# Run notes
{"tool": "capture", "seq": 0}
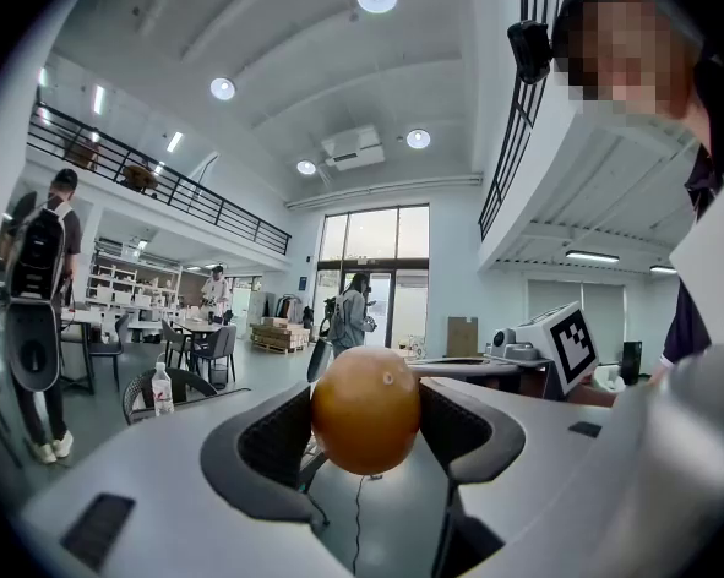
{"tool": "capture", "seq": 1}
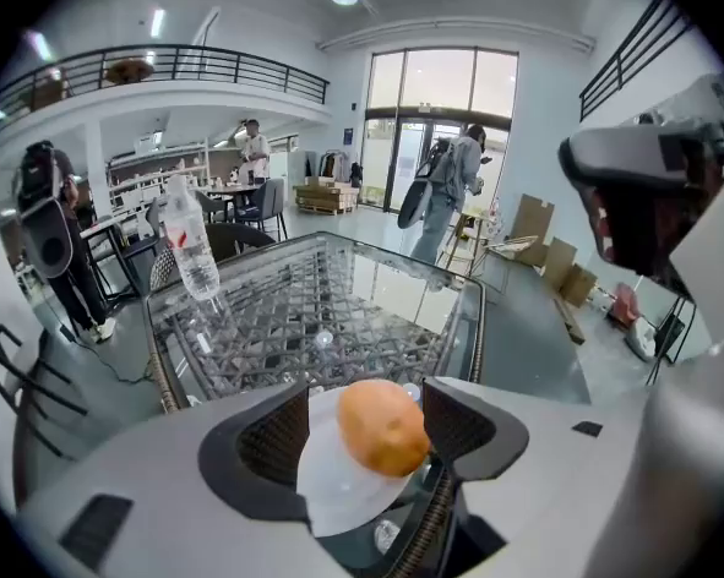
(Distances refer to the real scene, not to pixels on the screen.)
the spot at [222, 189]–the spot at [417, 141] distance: 374 centimeters
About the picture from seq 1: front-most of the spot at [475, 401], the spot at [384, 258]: the spot at [475, 401]
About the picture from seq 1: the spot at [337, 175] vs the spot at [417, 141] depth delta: 64 centimeters
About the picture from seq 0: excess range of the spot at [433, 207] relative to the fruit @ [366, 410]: 406 centimeters
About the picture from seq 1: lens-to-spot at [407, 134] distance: 326 centimeters
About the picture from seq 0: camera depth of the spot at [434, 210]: 412 centimeters
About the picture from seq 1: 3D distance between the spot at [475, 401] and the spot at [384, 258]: 51 centimeters
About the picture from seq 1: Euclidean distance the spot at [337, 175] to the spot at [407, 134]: 181 centimeters
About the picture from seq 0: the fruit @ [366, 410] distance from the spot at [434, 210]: 482 centimeters
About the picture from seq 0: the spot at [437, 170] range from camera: 389 centimeters
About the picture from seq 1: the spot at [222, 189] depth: 165 centimeters
